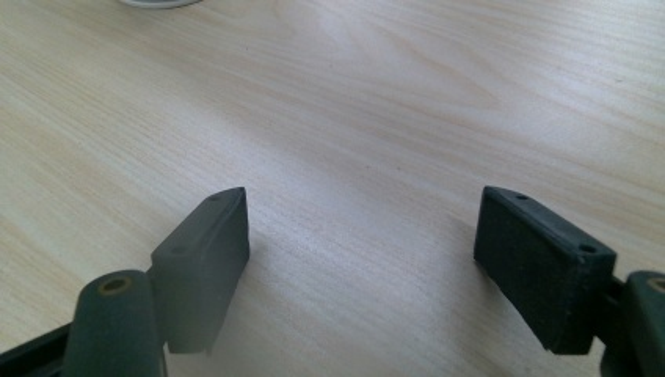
Measured from the camera, is the spot at x=527, y=30 farther than the spot at x=433, y=214? Answer yes or no.
Answer: Yes.
What's the depth of the spot at x=96, y=256 in this frame? Round it.
Answer: 11 centimetres.
Give me the direct distance from the spot at x=432, y=256 to the spot at x=527, y=30. Round it.
Answer: 12 centimetres.
Can you tell how far the spot at x=148, y=16 is from the camera? Round it.
Answer: 17 centimetres.
